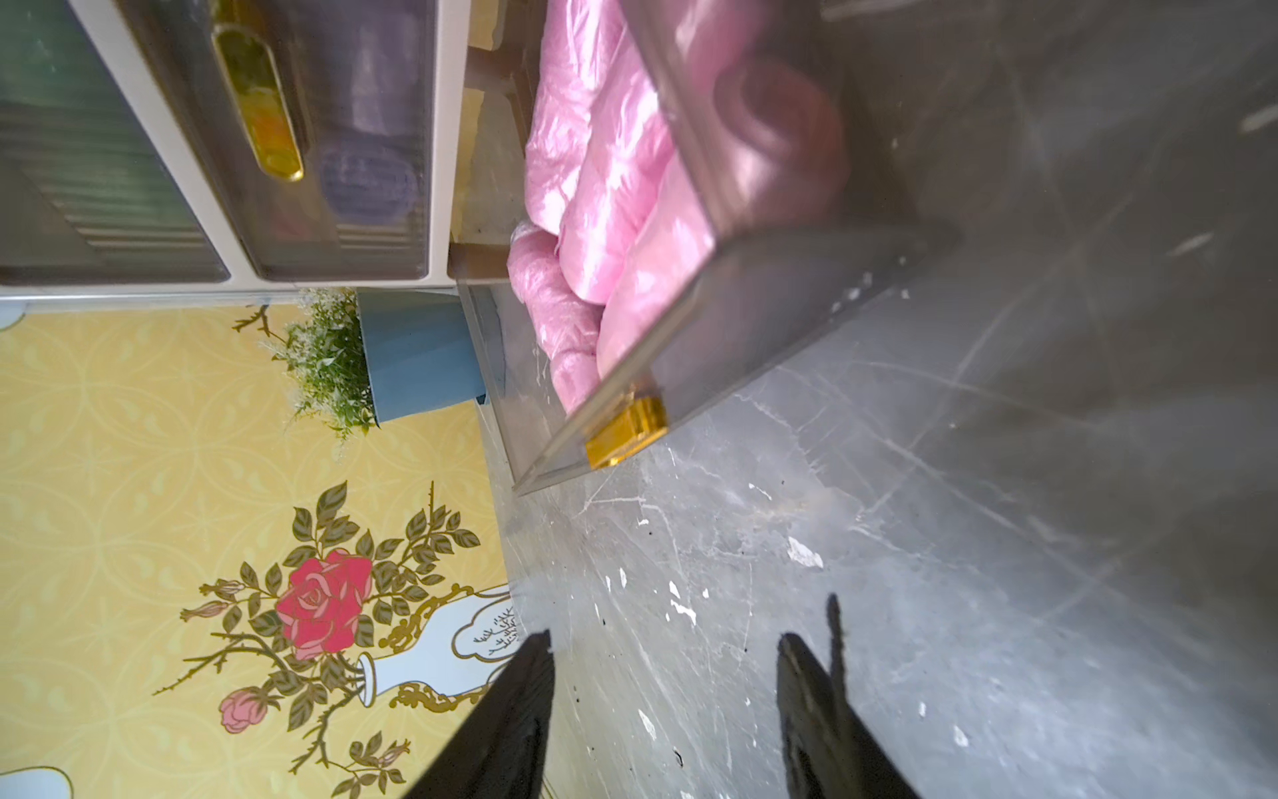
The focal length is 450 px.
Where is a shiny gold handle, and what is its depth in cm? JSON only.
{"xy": [246, 56], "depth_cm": 12.1}
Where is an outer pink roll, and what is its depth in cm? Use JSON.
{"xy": [556, 120], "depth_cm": 16.4}
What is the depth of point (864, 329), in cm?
12.6
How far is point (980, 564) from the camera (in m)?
0.109
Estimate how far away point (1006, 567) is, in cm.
10.4
